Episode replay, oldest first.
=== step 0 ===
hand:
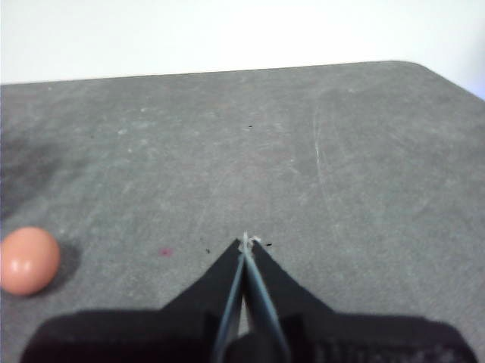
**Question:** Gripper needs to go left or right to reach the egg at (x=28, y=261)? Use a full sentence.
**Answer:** With respect to the fingers, the egg at (x=28, y=261) is located on the left.

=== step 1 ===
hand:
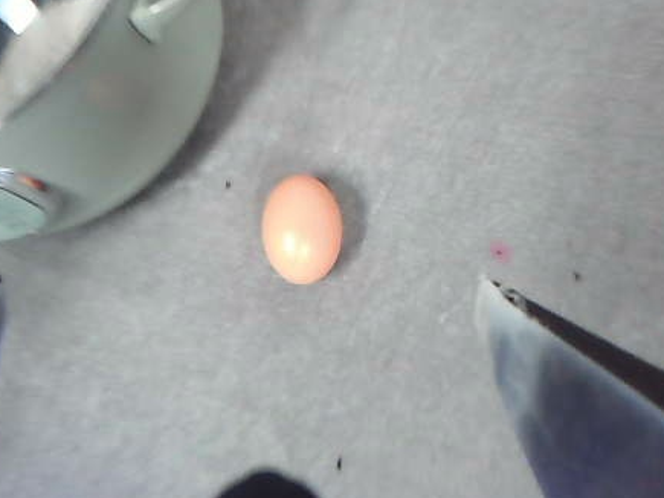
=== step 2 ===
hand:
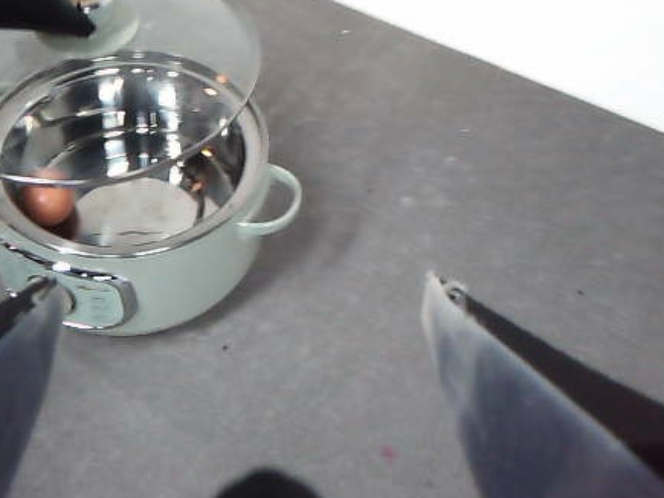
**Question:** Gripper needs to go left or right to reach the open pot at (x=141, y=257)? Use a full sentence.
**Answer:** From the hand's current position, the open pot at (x=141, y=257) is to the left.

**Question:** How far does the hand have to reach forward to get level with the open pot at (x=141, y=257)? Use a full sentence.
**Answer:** The forward distance from the fingertips along the gripper's pointing direction to the open pot at (x=141, y=257) is 32.2 cm.

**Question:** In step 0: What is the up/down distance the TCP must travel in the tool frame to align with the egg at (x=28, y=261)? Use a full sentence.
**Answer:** The end-effector-frame vertical offset from the gripper line to the egg at (x=28, y=261) comes out to 7.2 cm down.

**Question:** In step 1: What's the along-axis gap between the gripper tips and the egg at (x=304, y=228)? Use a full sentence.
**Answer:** The forward offset of the egg at (x=304, y=228) from the gripper's fingertips along the approach axis is 20.1 cm.

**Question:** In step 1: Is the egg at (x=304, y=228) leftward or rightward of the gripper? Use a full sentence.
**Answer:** Relative to the gripper, the egg at (x=304, y=228) is on the right.

